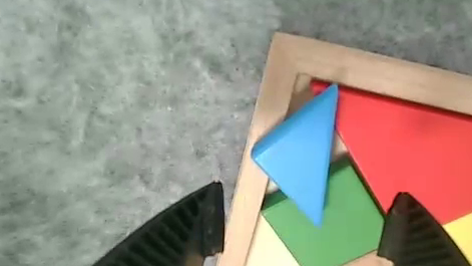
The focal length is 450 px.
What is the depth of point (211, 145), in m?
0.160
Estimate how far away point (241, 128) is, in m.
0.157
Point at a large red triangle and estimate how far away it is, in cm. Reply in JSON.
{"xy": [430, 152], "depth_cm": 14.8}
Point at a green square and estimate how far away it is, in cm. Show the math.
Location: (340, 233)
Edges: (283, 242), (373, 196)
Span in the image = sqrt((373 - 283)^2 + (242 - 196)^2) = 101 px
Actual span ≈ 3.6 cm
Distance = focal length * actual span / span in the image = 450 * 3.6 / 101 = 16.0 cm
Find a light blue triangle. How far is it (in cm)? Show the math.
Location: (302, 150)
Edges: (255, 145), (331, 156)
Span in the image = sqrt((331 - 255)^2 + (156 - 145)^2) = 77 px
Actual span ≈ 2.5 cm
Distance = focal length * actual span / span in the image = 450 * 2.5 / 77 = 14.6 cm
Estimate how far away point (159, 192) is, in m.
0.169
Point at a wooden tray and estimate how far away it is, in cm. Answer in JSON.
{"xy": [280, 87], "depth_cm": 14.3}
